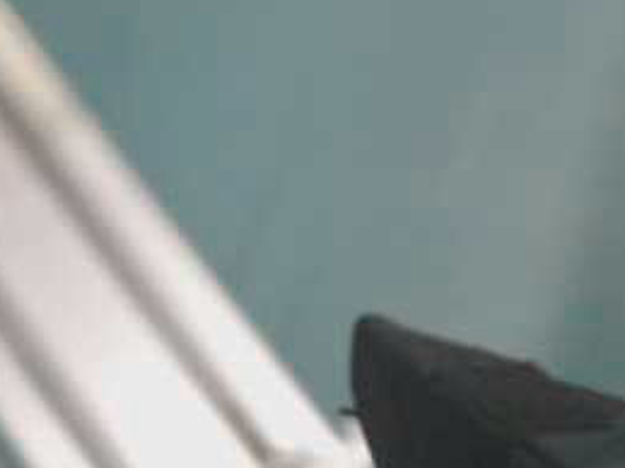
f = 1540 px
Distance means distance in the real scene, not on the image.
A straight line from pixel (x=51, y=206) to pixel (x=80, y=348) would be 34 mm long.
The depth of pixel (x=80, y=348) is 320 mm.
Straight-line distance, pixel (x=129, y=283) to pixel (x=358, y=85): 107 mm.
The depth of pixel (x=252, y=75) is 400 mm.
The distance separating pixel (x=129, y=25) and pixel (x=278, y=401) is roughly 119 mm.
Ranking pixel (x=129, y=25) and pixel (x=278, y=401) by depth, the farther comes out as pixel (x=129, y=25).
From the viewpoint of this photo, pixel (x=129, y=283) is 331 mm away.
